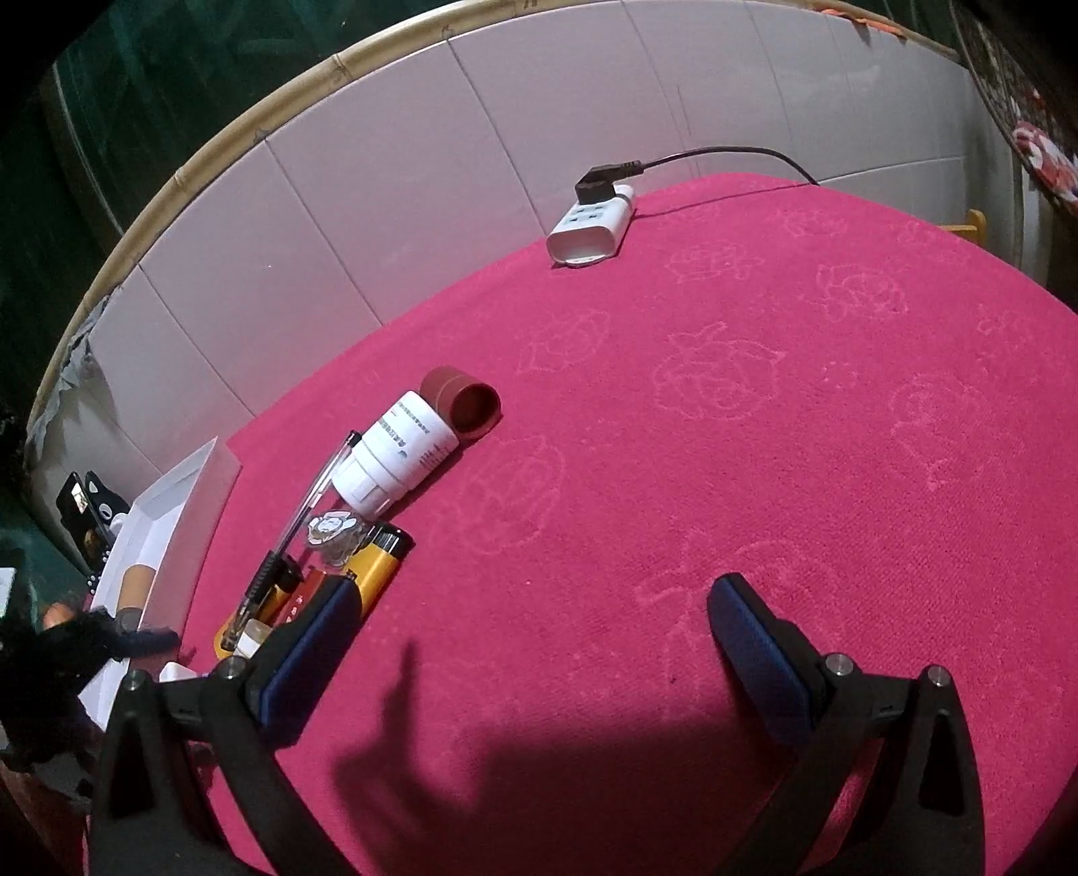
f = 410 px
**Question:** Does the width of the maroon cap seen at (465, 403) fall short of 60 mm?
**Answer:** yep

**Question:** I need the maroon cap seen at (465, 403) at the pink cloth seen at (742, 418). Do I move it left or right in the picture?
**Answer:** right

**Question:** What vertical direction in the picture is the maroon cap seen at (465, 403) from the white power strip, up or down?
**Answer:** down

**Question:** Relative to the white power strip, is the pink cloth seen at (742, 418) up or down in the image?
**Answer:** down

